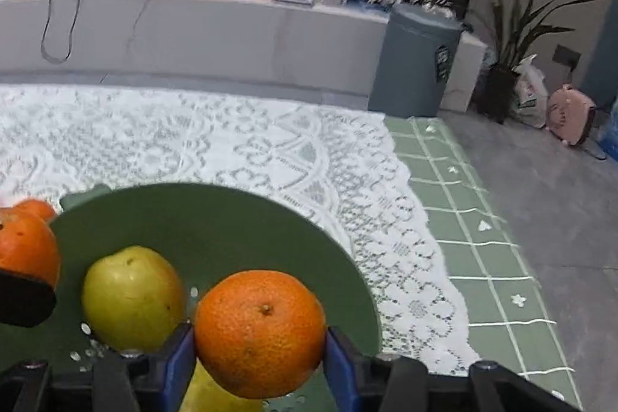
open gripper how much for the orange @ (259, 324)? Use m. 0.042
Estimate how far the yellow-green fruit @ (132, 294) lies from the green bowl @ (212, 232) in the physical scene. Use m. 0.073
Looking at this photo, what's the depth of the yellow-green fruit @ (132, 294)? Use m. 0.245
